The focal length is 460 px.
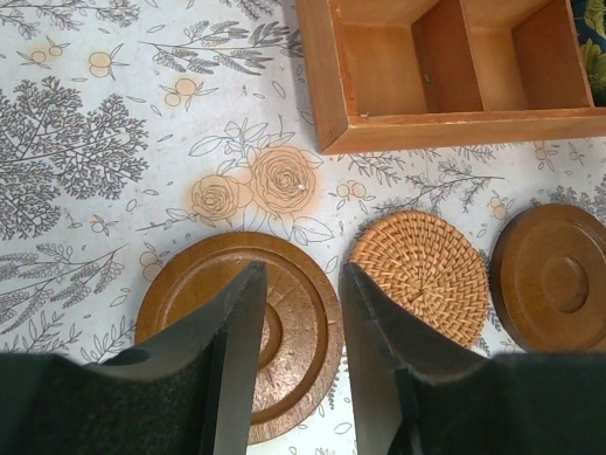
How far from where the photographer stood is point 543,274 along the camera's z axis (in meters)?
0.302

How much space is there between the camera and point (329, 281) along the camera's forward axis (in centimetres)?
25.6

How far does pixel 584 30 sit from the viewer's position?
0.921ft

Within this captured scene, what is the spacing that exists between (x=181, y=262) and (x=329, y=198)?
95mm

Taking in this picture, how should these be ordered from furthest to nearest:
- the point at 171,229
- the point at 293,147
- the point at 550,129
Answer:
the point at 550,129 > the point at 293,147 > the point at 171,229

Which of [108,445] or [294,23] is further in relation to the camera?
[294,23]

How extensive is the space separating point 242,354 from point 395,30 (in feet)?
0.873

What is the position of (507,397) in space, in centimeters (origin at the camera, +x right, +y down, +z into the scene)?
(1.6, 1.3, 3.5)

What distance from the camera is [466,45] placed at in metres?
0.264

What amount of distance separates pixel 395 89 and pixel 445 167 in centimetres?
6.2

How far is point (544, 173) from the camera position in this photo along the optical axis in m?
0.324

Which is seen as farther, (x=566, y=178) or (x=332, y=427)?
(x=566, y=178)

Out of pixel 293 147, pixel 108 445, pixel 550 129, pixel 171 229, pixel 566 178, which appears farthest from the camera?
pixel 566 178

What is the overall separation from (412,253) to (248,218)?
0.102 meters

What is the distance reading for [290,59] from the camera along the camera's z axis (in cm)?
28.1

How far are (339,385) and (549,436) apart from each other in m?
0.241

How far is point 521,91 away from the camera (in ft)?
1.065

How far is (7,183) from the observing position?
228 millimetres

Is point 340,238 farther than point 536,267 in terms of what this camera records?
No

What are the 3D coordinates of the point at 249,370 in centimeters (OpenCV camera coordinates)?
(-1.3, 3.5, 11.4)

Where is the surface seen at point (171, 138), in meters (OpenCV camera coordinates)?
(-0.074, -0.050, 0.254)

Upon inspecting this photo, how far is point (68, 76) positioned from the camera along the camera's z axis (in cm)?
24.3

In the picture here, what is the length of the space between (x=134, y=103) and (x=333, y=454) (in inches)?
8.78
